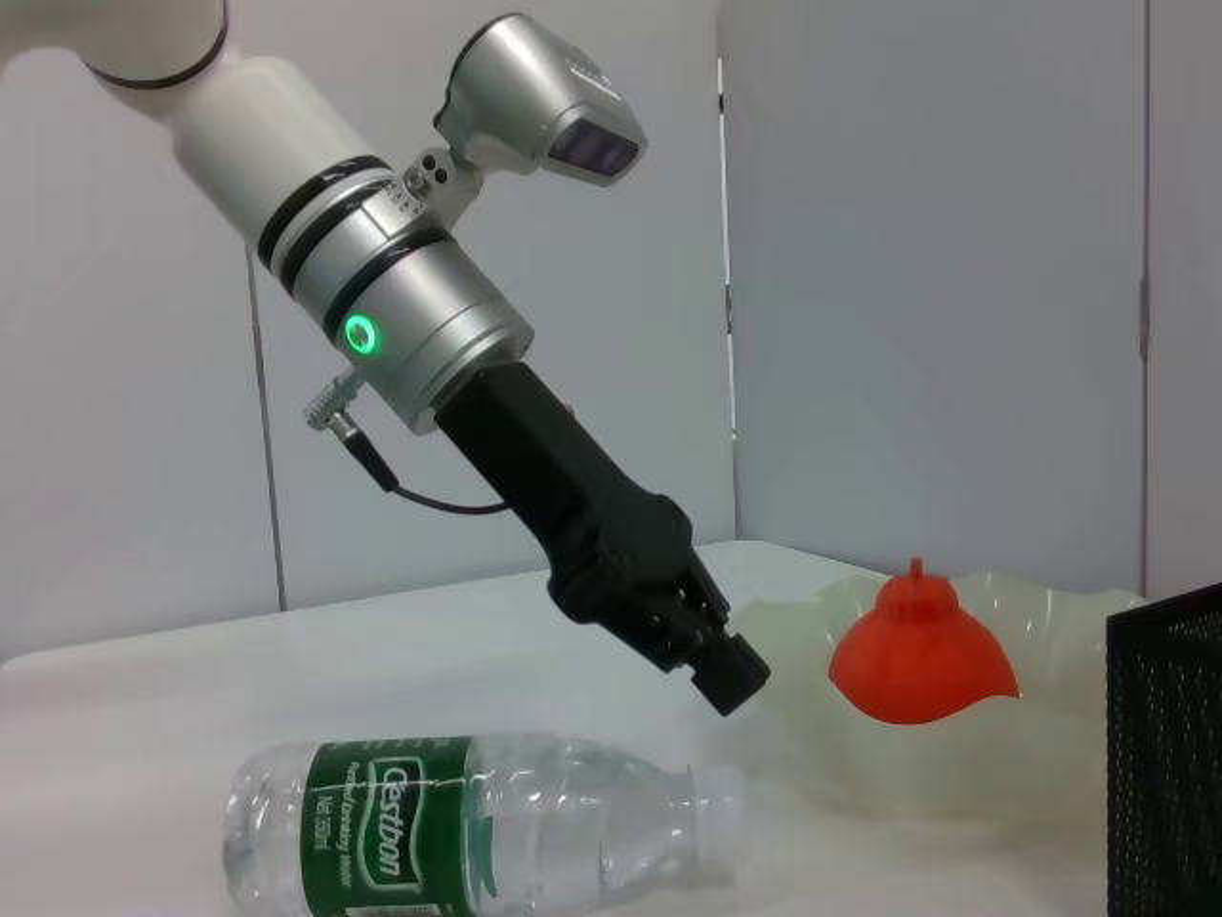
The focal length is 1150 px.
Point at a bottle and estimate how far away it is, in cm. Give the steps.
Position in the image: (485, 826)
Edge pixels: (227, 834), (742, 817)
Size in the image = sqrt((742 - 227)^2 + (834 - 817)^2) = 515 px
True size: about 17.5 cm
Distance = focal length * true size / size in the image = 1150 * 17.5 / 515 = 39.1 cm
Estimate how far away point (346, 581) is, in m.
0.90
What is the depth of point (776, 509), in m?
1.01
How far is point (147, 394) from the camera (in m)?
0.82
